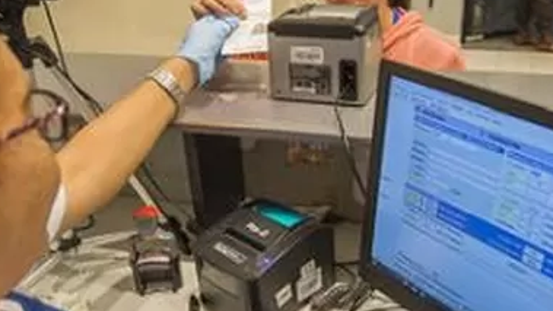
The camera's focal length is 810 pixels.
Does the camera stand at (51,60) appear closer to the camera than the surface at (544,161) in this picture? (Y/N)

N

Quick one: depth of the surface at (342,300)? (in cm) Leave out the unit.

113.6

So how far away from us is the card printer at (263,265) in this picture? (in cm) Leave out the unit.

103.8

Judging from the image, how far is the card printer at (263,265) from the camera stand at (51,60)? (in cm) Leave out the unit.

44.2

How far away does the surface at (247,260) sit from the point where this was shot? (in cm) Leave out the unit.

104.7

